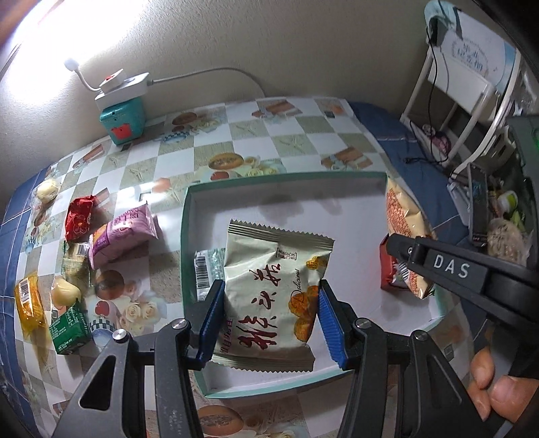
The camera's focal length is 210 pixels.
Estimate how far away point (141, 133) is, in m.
0.33
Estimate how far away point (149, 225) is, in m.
0.21
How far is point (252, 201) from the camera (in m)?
0.26
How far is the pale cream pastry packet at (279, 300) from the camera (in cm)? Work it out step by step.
Real size ~ 4.9 cm
Edges: (225, 292), (317, 306)
Size in the image = sqrt((317 - 225)**2 + (306 - 292)**2) = 93 px
Depth = focal length * real size / size in the image = 210 * 4.9 / 93 = 11.1 cm
